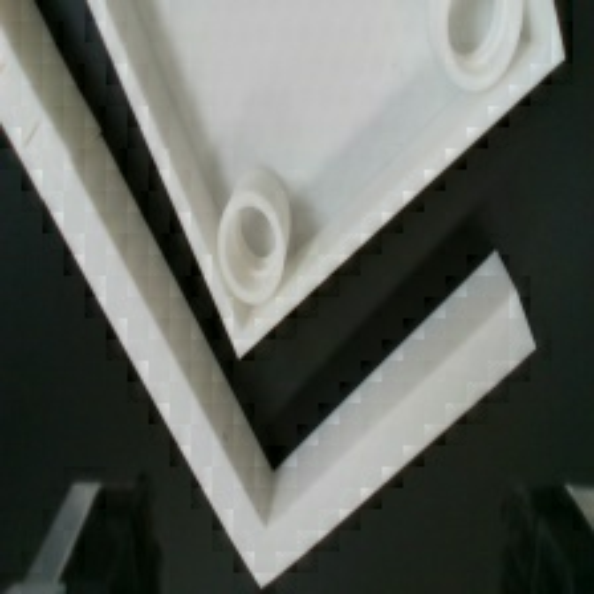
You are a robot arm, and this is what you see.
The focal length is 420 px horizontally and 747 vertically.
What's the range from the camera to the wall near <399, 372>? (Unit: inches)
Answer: 8.7 in
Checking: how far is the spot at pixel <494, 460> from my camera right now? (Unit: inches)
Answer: 9.8 in
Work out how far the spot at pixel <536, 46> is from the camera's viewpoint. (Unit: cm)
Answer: 16.3 cm
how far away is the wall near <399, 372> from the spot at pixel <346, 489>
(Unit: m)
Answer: 0.046 m
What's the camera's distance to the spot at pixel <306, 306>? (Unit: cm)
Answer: 22.9 cm
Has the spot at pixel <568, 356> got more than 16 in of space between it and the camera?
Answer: no
